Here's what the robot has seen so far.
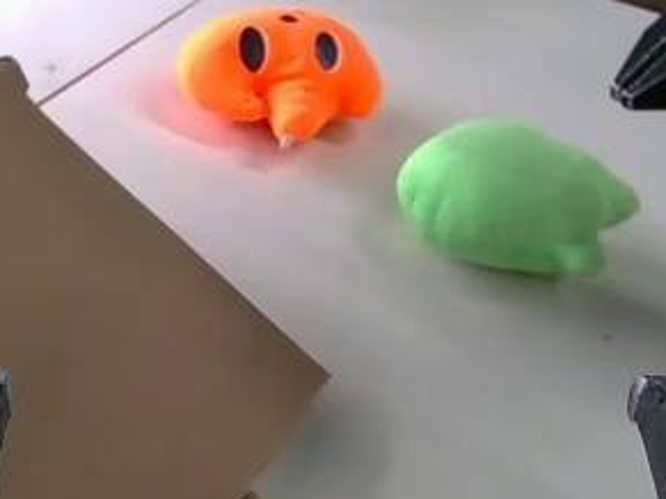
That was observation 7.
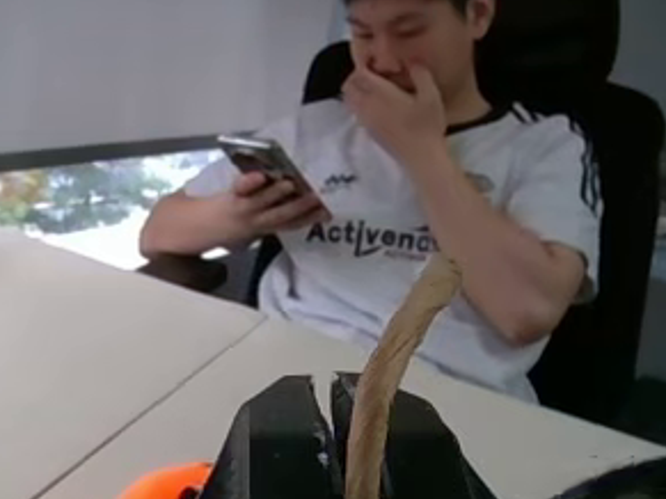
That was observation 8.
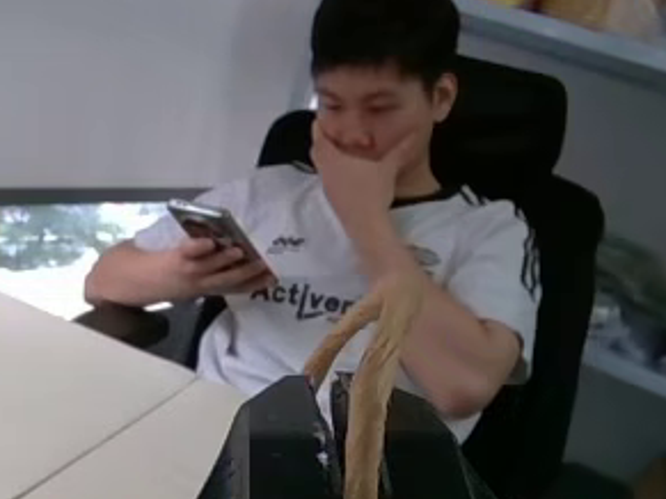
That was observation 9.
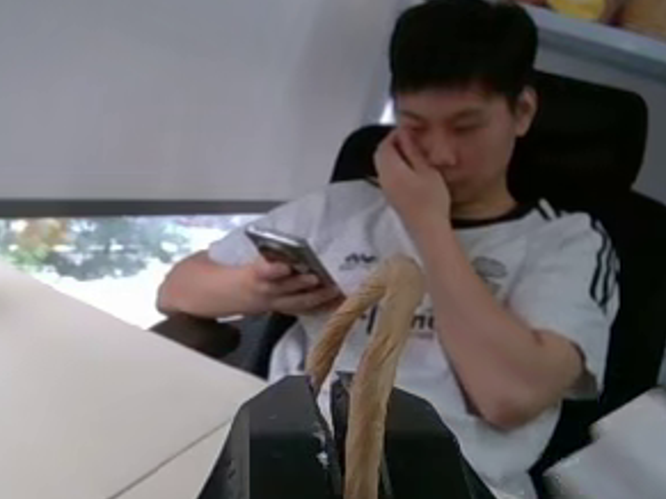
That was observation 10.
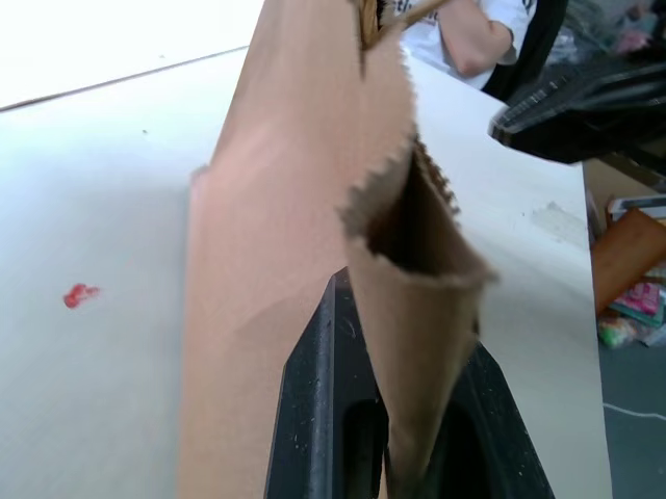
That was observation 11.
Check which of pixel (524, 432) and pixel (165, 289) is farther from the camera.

pixel (165, 289)

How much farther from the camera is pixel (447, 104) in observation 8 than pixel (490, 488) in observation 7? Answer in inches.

30.3 inches

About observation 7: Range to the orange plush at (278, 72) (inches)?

17.2 inches

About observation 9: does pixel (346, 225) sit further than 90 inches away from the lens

no

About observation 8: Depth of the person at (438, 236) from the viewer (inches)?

39.5 inches

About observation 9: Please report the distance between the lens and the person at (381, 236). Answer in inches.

39.8 inches

